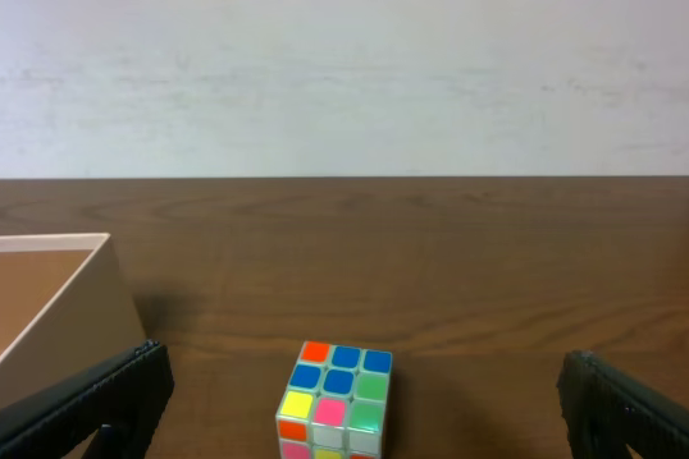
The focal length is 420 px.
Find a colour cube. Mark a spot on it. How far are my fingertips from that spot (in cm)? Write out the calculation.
Where the fingertips would meet: pixel (360, 379), depth ≈ 9.5 cm
Colour cube: pixel (334, 399), depth ≈ 22.2 cm
Ahead = object depth - fingertip depth = 22.2 - 9.5 = 12.7 cm
Right of the fingertips ≈ -1.4 cm
Down from the fingertips ≈ 5.8 cm
Straight-line distance = √(ahead² + right² + down²) = √(12.7² + (-1.4)² + 5.8²) = 14.0 cm
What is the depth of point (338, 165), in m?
0.60
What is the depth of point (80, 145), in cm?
57.7
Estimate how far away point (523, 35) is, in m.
0.52
